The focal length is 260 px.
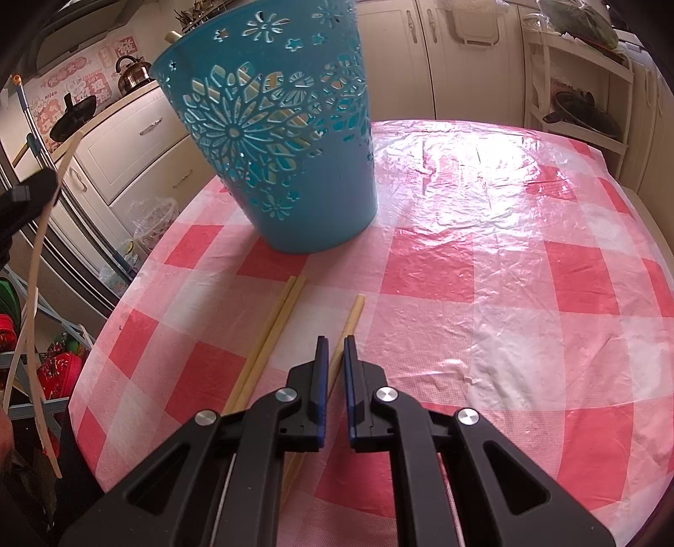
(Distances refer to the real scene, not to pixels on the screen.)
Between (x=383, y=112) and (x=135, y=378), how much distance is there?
1134 mm

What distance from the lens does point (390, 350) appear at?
126 millimetres

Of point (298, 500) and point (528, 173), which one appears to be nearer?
point (298, 500)

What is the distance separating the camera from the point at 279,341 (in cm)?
14.4

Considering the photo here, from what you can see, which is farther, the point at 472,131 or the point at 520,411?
the point at 472,131

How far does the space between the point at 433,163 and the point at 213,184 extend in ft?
0.882

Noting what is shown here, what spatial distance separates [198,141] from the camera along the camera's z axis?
0.117 meters

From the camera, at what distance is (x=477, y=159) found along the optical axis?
0.210 meters

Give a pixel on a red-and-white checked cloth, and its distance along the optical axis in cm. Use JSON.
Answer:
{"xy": [505, 294], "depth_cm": 12.5}

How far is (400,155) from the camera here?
9.41 inches

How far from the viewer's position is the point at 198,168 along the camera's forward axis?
1.124m

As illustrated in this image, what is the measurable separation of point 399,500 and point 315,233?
15.2cm

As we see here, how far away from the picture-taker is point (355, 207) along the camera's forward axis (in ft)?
0.542

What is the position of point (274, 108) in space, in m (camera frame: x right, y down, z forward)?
(-0.029, -0.079, 0.096)

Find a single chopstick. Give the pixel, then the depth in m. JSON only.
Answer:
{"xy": [351, 317], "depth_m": 0.143}

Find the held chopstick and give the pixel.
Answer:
(40, 235)

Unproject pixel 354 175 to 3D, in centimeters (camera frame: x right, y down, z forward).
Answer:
(1.0, -6.5, 14.8)

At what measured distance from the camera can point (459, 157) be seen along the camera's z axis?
217mm

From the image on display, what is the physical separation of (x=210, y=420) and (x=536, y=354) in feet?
0.470

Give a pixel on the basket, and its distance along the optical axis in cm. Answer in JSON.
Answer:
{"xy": [277, 139], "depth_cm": 11.0}

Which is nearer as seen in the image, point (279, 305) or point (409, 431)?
point (409, 431)
